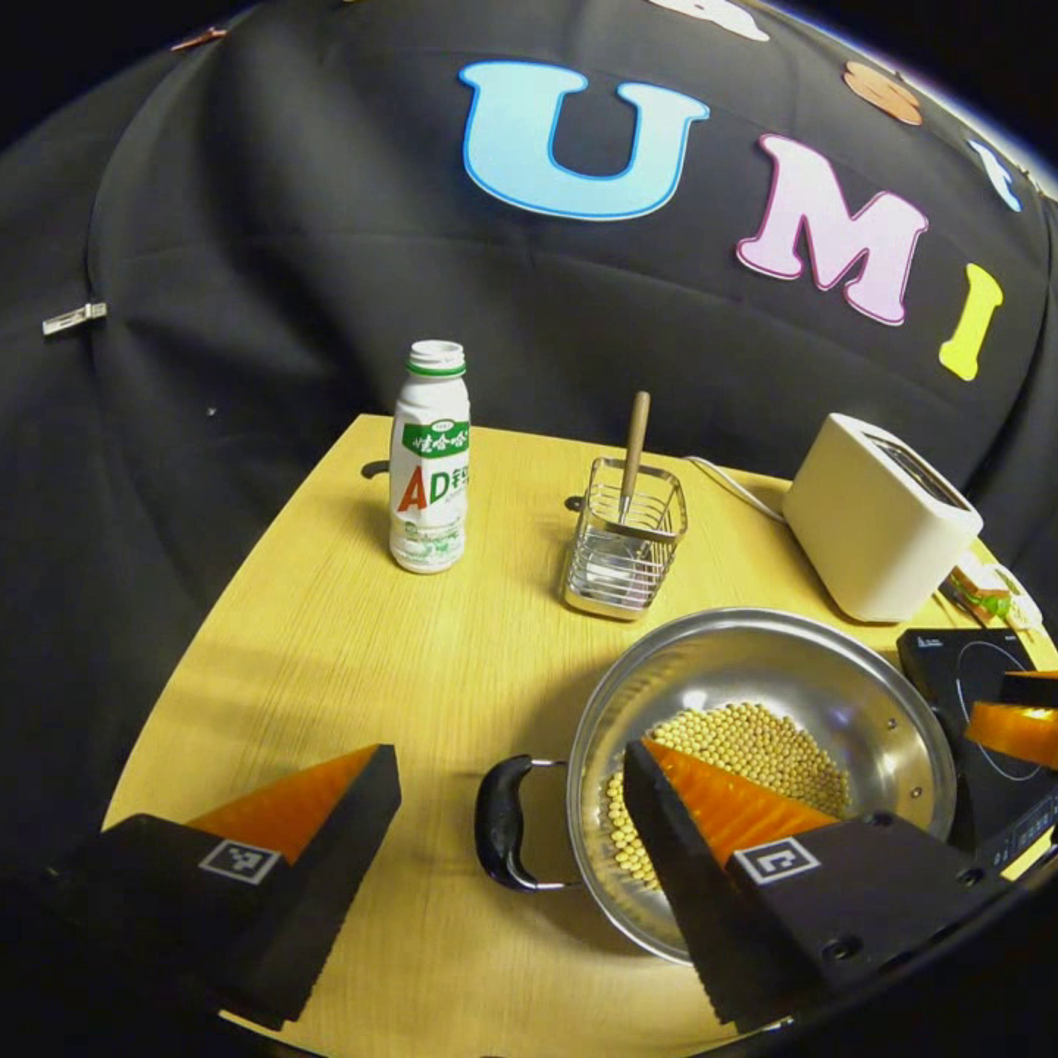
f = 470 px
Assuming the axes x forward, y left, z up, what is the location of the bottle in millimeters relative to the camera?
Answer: (313, 55, 61)
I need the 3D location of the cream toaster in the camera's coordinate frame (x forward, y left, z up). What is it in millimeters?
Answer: (356, -364, 25)
